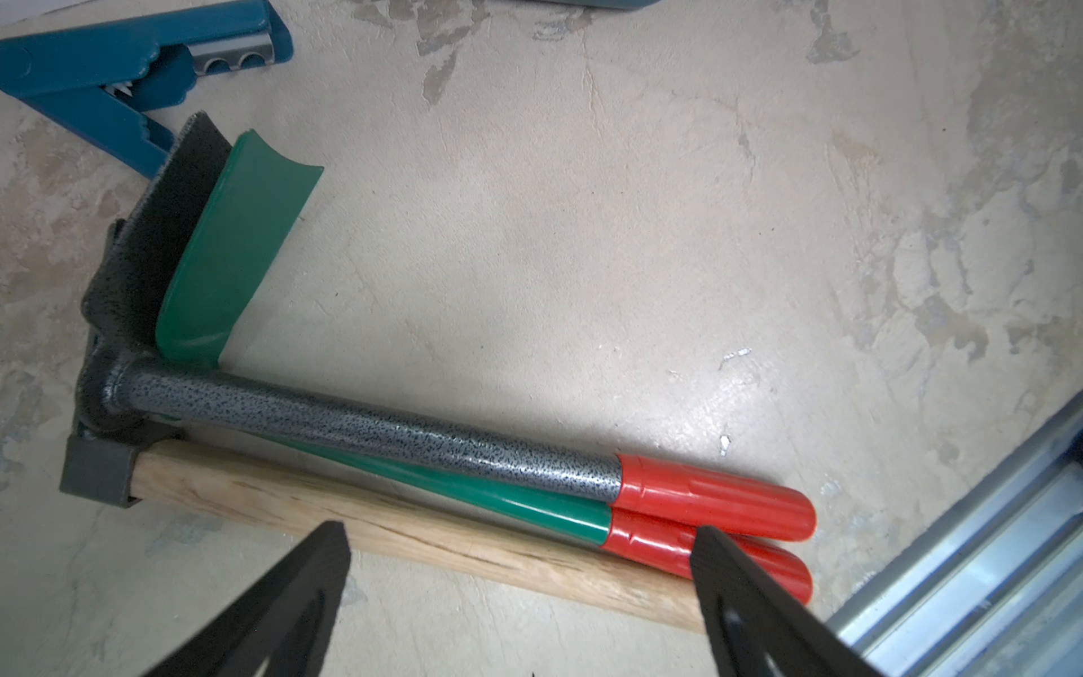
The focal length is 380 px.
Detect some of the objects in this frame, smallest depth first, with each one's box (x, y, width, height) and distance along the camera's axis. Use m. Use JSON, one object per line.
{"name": "green metal hand trowel", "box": [156, 131, 655, 471], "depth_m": 0.179}
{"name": "blue stapler", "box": [0, 0, 293, 178], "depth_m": 0.192}

